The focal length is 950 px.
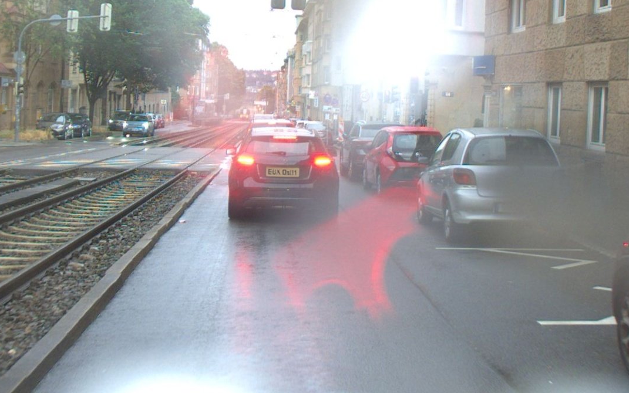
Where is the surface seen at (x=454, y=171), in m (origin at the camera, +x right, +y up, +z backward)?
(1.85, 0.31, -12.60)

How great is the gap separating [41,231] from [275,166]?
3.59 meters

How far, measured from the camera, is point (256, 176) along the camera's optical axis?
14.6 metres

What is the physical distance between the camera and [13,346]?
612 centimetres

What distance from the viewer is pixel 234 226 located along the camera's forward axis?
46.6ft

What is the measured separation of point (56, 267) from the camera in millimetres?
9651

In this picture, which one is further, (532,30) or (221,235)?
(532,30)

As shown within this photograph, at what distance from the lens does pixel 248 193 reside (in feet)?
47.8

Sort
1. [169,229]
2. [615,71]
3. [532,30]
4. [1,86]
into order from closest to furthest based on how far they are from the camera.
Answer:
[169,229]
[615,71]
[532,30]
[1,86]

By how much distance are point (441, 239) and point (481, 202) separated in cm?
75

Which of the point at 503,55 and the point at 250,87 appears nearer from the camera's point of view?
the point at 250,87

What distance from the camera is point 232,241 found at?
39.5ft

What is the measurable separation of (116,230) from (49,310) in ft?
19.2

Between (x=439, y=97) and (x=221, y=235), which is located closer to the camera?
(x=221, y=235)

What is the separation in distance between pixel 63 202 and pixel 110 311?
10.3 m

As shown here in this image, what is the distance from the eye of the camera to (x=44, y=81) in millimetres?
68213

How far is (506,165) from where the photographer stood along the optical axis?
12425 millimetres

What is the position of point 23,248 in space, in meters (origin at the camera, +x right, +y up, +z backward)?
(-3.52, -0.60, -11.48)

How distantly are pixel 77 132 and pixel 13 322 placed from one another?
54.3 m

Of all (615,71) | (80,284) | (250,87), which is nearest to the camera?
(80,284)

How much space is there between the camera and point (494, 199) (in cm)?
1238

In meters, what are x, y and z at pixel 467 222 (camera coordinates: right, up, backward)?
(2.01, -0.32, -12.60)

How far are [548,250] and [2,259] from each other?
661 centimetres
